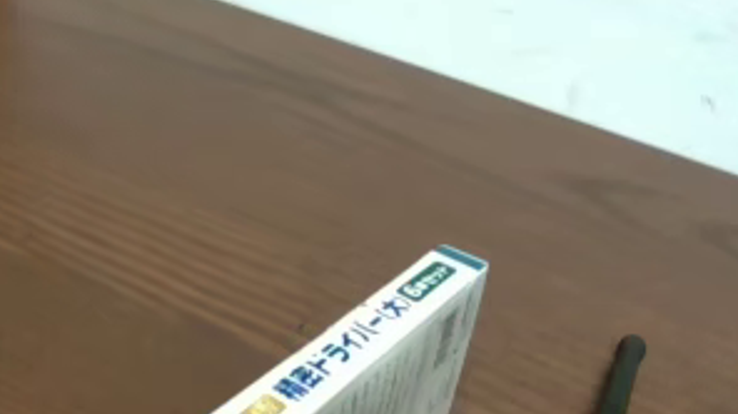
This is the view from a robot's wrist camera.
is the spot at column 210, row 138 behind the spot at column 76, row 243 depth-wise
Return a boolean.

true

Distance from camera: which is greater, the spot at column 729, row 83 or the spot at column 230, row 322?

That's the spot at column 729, row 83.

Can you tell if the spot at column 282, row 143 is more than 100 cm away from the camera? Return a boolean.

false

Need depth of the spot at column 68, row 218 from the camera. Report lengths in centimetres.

About 39.7 cm.

